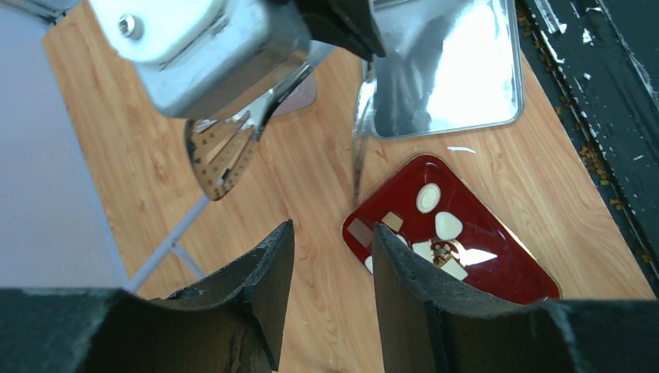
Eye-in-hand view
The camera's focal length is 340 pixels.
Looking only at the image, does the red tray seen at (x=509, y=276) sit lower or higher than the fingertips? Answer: Lower.
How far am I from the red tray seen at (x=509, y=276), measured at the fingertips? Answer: About 341 mm.
